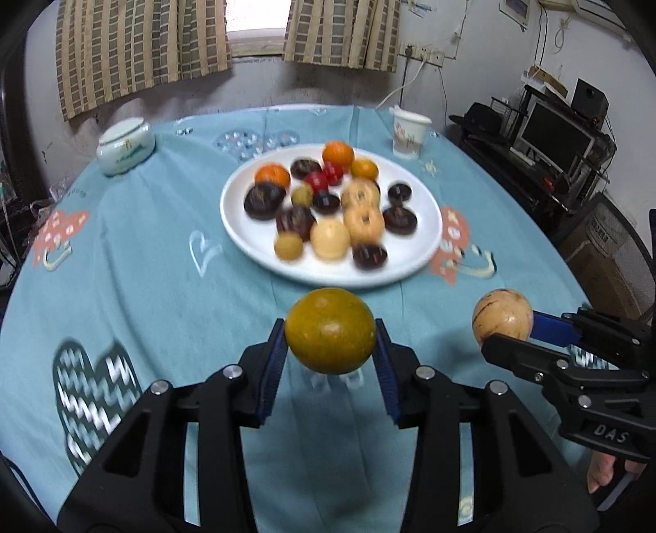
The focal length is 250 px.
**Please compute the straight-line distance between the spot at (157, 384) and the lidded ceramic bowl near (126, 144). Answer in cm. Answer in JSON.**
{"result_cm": 47.6}

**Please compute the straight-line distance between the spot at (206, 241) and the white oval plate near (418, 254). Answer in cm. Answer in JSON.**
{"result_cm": 22.3}

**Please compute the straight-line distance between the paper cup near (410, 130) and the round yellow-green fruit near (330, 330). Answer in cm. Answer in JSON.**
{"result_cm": 41.4}

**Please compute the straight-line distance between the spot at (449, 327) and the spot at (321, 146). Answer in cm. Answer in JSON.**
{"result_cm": 30.4}

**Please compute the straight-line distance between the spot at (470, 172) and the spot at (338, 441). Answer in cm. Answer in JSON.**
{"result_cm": 47.5}

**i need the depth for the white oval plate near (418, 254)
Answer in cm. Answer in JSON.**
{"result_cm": 24.3}

